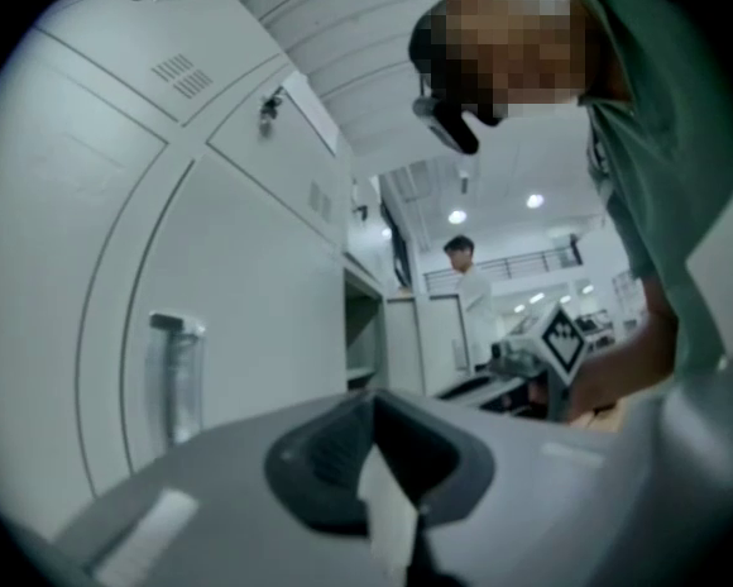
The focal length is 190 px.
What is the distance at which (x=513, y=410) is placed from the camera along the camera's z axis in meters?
0.137

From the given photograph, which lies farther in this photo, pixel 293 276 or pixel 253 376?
pixel 293 276

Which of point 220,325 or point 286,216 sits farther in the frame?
point 286,216

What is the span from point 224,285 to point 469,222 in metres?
7.115

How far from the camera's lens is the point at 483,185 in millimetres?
4359

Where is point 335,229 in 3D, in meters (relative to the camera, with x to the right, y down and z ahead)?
(-0.062, -0.128, 0.369)

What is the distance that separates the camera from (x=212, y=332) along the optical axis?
133 mm

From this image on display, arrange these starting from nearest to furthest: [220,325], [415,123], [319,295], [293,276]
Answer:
[220,325], [293,276], [319,295], [415,123]

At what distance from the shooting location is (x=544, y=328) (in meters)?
0.144

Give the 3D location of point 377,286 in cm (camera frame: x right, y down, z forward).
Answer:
(3.1, -2.0, 54.8)

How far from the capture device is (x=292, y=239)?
0.249m

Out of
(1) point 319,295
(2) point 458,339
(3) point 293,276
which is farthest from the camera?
(2) point 458,339

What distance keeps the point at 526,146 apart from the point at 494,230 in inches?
124.87

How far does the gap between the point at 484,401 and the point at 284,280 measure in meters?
0.251

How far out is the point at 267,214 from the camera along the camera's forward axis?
21.3 cm

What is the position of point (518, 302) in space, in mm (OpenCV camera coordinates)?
(5165, 308, 5409)

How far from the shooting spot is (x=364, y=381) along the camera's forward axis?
57.7 centimetres

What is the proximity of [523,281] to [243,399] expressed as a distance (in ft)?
23.873

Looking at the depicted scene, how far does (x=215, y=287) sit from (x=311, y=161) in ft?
1.020

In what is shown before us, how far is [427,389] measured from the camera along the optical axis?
506 mm

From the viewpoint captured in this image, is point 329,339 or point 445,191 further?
point 445,191

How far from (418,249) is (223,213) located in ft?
23.830

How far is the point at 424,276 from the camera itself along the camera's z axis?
667.4cm
